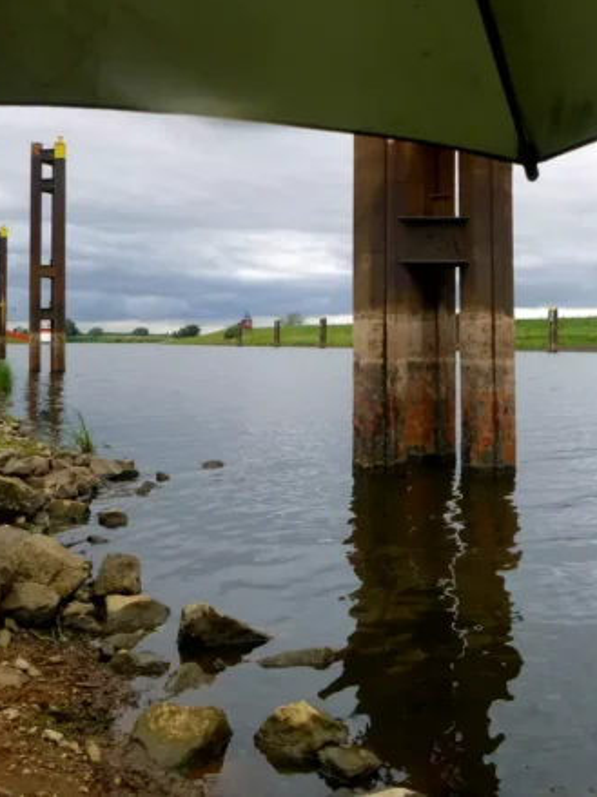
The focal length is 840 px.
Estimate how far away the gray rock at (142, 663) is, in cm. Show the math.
Opposite edges: (107, 662), (170, 664)
True size ≈ 40.8 cm
Size in the image = √((170 - 107)² + (664 - 662)²) = 63 px
Depth = focal length · true size / size in the image = 840 · 40.8 / 63 = 544.0 cm
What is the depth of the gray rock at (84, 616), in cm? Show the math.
Opposite edges: (58, 621), (103, 621)
True size ≈ 32.5 cm
Size in the image = 103 - 58 = 45 px
Depth = focal length · true size / size in the image = 840 · 32.5 / 45 = 606.7 cm
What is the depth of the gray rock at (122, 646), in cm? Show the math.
Opposite edges: (99, 653), (144, 632)
True size ≈ 34.3 cm
Size in the image = √((144 - 99)² + (653 - 632)²) = 50 px
Depth = focal length · true size / size in the image = 840 · 34.3 / 50 = 576.2 cm
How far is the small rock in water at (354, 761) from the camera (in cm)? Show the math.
Opposite edges: (318, 764), (382, 764)
True size ≈ 34.2 cm
Size in the image = 382 - 318 = 64 px
Depth = focal length · true size / size in the image = 840 · 34.2 / 64 = 448.9 cm
